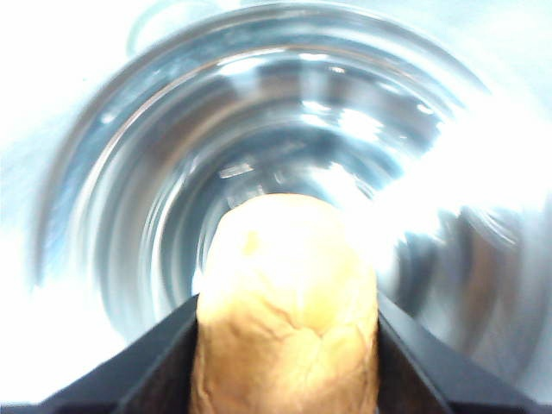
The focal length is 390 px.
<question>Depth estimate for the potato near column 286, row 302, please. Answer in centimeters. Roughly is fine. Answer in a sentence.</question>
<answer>In this image, the depth of the potato near column 286, row 302 is roughly 9 cm.</answer>
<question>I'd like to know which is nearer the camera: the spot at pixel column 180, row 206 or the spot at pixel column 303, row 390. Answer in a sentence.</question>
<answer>Of the spot at pixel column 180, row 206 and the spot at pixel column 303, row 390, the one in front from the camera's view is the spot at pixel column 303, row 390.</answer>
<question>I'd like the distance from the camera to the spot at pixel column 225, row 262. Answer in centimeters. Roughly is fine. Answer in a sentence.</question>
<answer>In camera coordinates, the spot at pixel column 225, row 262 has a depth of 10 cm.</answer>
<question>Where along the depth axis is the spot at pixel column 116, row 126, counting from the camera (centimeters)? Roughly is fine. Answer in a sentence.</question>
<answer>From where the picture was taken, the spot at pixel column 116, row 126 is about 20 cm away.</answer>
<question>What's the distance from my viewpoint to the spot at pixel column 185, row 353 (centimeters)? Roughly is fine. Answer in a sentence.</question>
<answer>The spot at pixel column 185, row 353 lies at roughly 9 cm from the camera.</answer>
